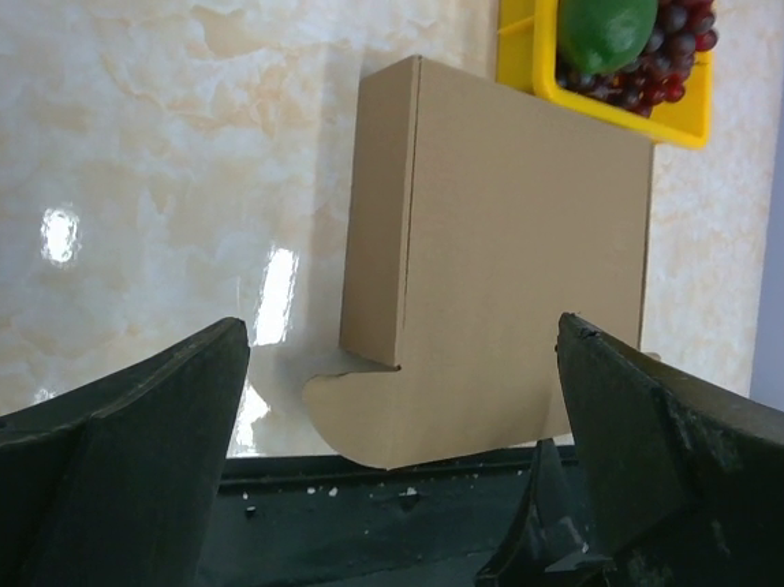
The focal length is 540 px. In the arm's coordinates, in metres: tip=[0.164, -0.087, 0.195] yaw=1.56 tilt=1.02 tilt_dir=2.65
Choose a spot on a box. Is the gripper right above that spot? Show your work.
Box: pixel (500, 205)
Spot straight below the gripper: (204, 291)
Error right in the picture ≈ 0.170 m
Error up in the picture ≈ 0.052 m
Picture right, in the arm's axes = (cos(yaw), sin(yaw)) = (cos(1.56), sin(1.56)) = (0.011, 1.000)
Picture up, in the arm's axes = (-sin(yaw), cos(yaw)) = (-1.000, 0.011)
Move = error right × picture right + error up × picture up = 0.170 × (0.011, 1.000) + 0.052 × (-1.000, 0.011) = (-0.050, 0.171) m
Goal = tip + move = (0.164, -0.087) + (-0.050, 0.171) = (0.114, 0.084) m
Length of the move = √((-0.050)² + 0.171²) = 0.178 m
Lined up (within 0.02 m)? 0.178 ≥ 0.02, so no
